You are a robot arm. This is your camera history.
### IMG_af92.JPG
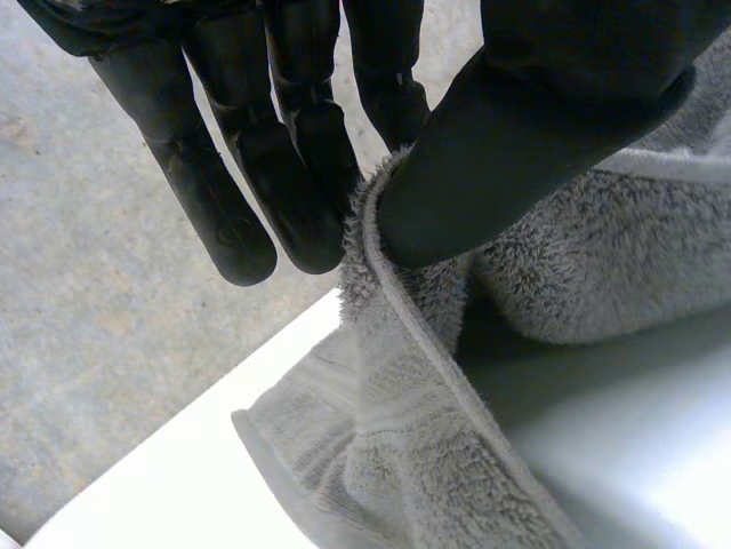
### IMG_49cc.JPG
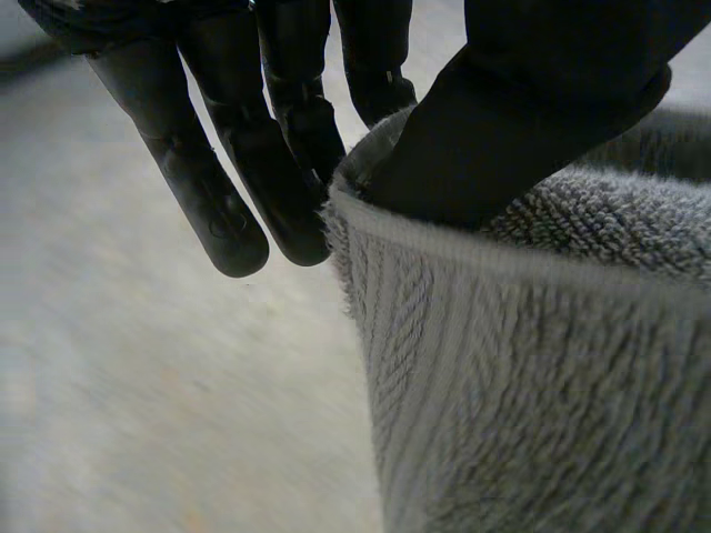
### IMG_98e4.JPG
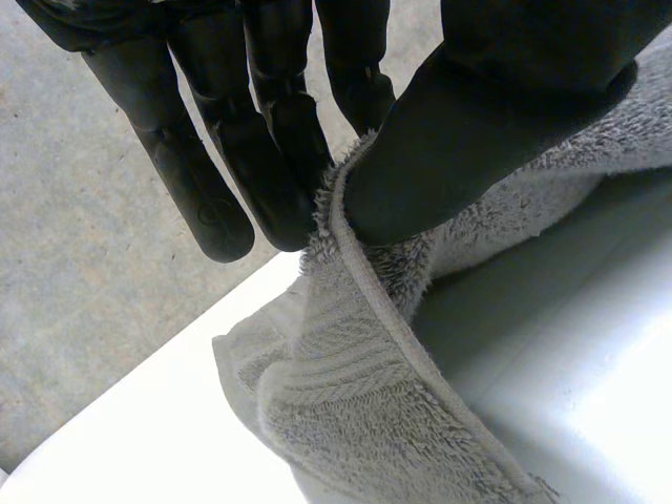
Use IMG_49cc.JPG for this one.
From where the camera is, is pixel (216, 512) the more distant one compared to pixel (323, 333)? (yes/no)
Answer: no
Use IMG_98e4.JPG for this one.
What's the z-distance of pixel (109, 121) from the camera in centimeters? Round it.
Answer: 59 cm
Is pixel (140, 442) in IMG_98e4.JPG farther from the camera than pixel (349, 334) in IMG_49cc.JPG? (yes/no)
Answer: no
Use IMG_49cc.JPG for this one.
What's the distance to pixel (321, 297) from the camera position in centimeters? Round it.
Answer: 64 cm
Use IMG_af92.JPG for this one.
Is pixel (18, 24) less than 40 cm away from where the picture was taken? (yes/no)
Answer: no
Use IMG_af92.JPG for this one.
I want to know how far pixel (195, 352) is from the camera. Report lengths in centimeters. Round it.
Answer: 63 cm
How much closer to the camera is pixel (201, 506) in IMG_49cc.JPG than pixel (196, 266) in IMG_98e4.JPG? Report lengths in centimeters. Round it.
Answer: 13 cm
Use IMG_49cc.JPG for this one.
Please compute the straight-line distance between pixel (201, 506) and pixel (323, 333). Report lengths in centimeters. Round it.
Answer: 26 cm
